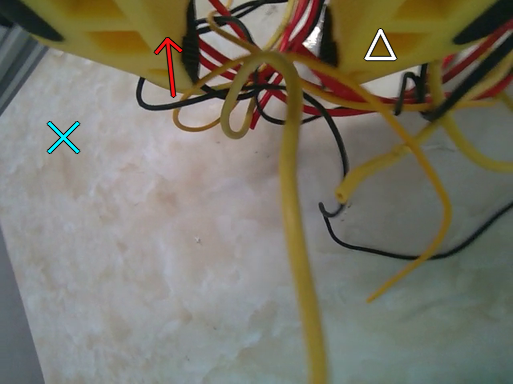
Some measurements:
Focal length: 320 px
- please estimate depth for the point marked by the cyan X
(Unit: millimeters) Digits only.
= 278
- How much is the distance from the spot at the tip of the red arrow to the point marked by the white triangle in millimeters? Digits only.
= 48
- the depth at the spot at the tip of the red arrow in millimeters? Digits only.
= 65
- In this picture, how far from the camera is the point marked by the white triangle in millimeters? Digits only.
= 73
